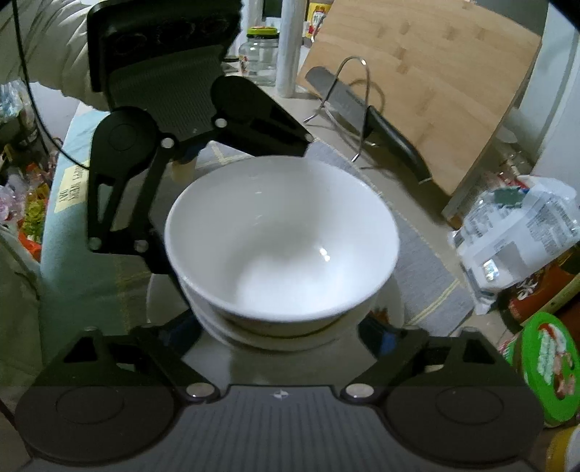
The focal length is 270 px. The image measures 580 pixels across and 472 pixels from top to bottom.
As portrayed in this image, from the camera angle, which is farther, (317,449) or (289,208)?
(289,208)

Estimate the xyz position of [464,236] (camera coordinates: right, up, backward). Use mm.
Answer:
(211, 10, -256)

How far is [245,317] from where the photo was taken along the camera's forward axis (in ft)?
0.276

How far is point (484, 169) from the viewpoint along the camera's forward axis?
0.249m

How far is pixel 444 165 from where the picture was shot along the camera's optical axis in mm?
261

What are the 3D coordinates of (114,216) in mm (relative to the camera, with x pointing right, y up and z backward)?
(-91, 16, -124)

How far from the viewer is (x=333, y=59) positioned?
0.356 meters

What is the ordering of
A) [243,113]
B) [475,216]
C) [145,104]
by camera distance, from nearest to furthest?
[145,104]
[243,113]
[475,216]

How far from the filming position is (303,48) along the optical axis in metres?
0.506

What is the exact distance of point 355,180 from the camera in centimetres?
13.4

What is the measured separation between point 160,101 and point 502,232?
0.315 meters

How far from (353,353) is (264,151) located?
15.9 cm

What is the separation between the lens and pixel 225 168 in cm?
13.7

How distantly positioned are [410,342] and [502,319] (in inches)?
9.97

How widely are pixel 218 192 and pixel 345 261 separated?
76 mm

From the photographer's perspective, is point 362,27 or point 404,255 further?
point 362,27

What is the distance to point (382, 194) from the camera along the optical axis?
12.85 inches

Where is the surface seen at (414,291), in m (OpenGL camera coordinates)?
(0.130, -0.045, -0.235)

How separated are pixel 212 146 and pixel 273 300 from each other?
0.304m

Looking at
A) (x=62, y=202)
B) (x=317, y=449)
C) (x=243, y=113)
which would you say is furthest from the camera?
(x=62, y=202)

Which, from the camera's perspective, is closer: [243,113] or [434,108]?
[243,113]

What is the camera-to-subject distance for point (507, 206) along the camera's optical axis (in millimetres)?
197

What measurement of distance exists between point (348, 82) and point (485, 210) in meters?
0.270
